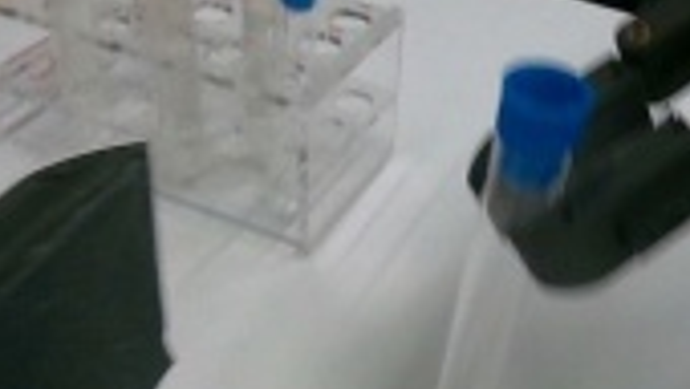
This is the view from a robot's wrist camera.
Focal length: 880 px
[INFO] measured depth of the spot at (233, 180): 37 cm
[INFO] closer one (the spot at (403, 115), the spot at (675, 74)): the spot at (675, 74)
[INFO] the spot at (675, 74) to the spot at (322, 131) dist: 19 cm
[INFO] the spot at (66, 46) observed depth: 35 cm
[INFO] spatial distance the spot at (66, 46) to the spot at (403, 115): 15 cm
